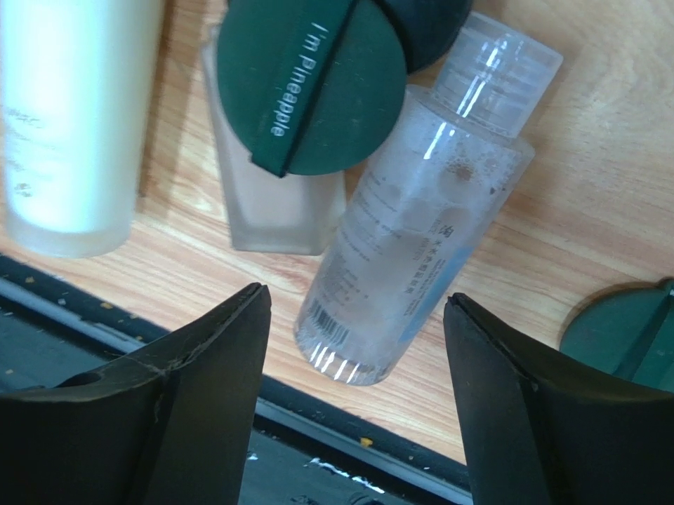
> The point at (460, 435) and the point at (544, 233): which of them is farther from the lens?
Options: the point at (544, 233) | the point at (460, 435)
the point at (460, 435)
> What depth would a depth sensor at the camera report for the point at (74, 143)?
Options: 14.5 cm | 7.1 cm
14.5 cm
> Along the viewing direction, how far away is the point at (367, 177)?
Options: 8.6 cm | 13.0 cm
13.0 cm
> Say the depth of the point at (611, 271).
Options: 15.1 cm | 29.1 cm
15.1 cm
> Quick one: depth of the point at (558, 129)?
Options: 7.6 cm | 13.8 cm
13.8 cm
